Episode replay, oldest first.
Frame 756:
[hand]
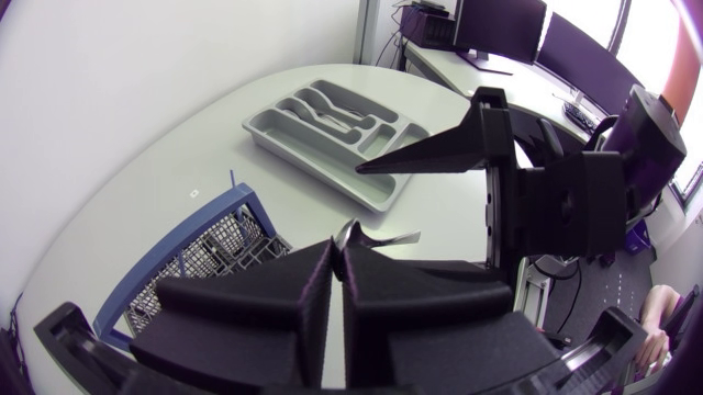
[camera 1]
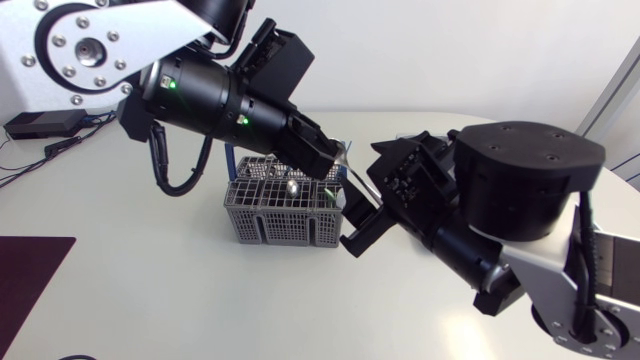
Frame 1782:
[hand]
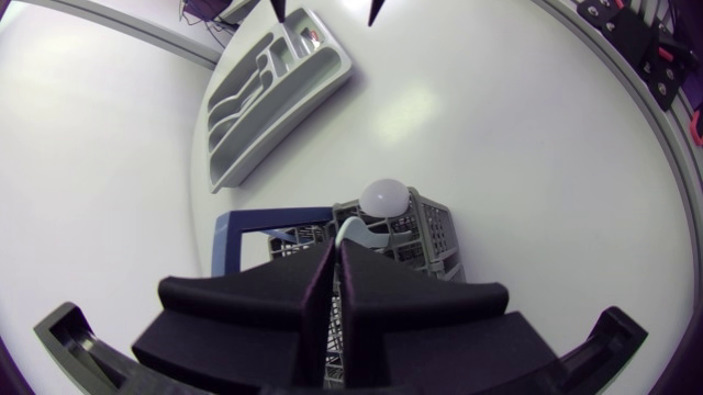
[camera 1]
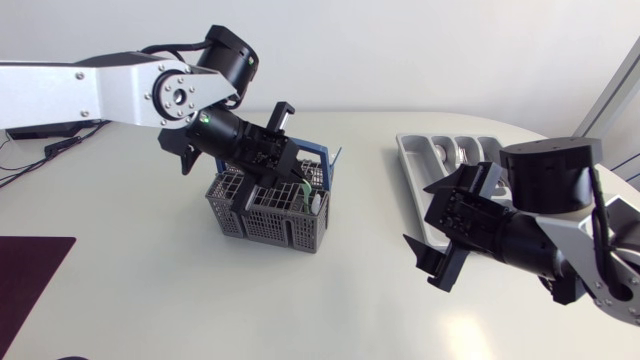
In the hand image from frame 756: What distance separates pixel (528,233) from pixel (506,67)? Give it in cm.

159.8cm

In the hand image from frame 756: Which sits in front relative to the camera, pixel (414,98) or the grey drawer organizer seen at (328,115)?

the grey drawer organizer seen at (328,115)

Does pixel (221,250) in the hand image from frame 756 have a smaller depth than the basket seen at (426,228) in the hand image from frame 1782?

no

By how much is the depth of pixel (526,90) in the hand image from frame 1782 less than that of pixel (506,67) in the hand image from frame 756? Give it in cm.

97.4cm

